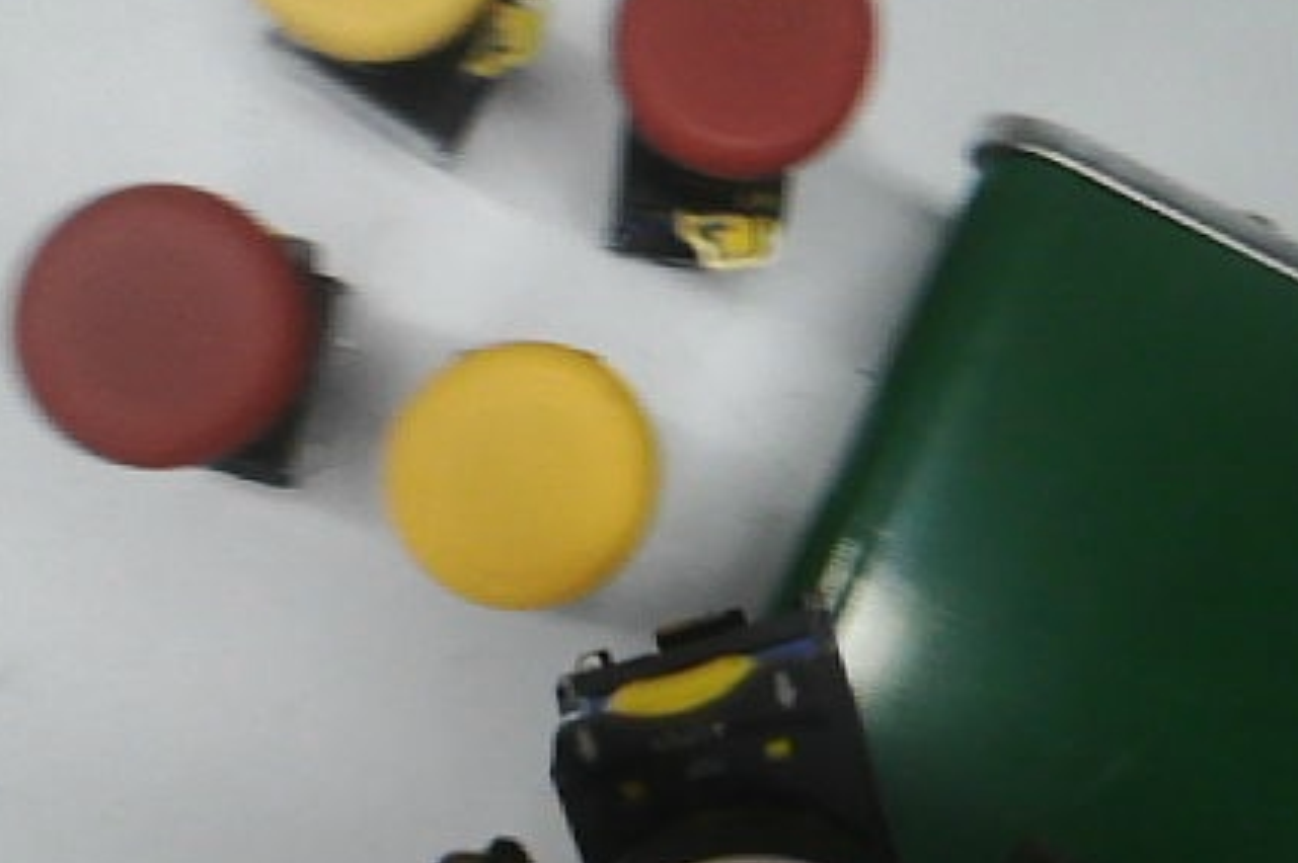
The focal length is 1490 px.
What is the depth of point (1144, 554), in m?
0.230
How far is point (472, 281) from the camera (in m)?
0.280
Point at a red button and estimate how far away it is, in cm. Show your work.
Location: (165, 317)
Edges: (78, 438), (250, 217)
Span in pixels = √((250 − 78)² + (438 − 217)²) = 280 px
Real span ≈ 3.8 cm
Depth = focal length × real span ÷ span in pixels = 1490 × 3.8 ÷ 280 = 20.2 cm
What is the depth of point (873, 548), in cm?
22.4
